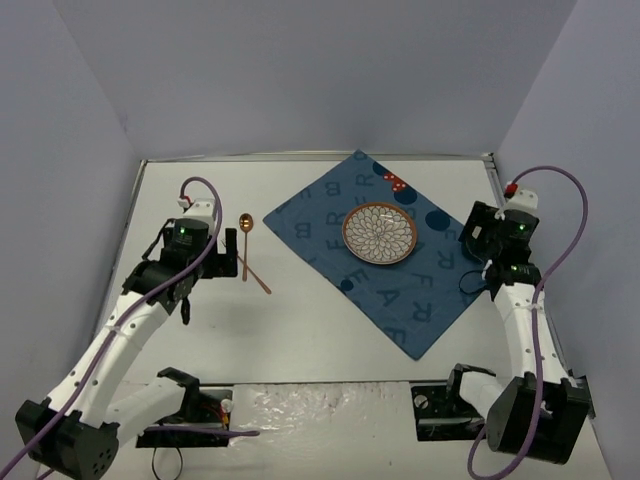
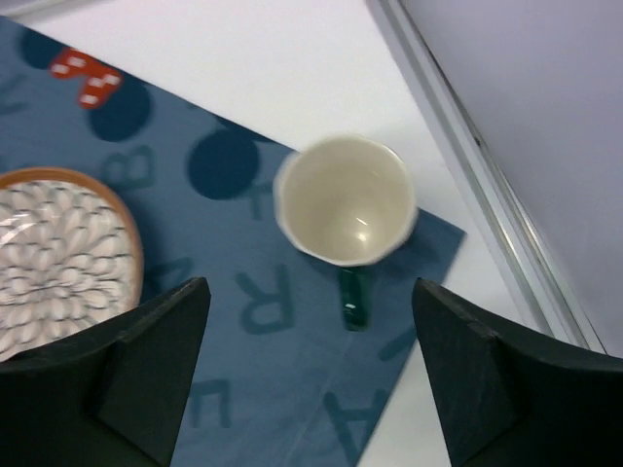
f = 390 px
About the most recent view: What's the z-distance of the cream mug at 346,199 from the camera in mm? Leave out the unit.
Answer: 264
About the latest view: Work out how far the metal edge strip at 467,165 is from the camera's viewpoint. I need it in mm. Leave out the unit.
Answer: 352
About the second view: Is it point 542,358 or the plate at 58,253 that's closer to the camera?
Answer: point 542,358
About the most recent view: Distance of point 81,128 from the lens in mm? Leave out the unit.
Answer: 379
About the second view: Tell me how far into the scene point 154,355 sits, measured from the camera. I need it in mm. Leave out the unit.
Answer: 101
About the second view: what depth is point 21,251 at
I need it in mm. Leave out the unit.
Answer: 341
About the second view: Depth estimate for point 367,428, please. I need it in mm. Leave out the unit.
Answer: 291
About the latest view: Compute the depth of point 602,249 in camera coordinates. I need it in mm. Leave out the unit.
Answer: 289
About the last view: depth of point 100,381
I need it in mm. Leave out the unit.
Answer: 76
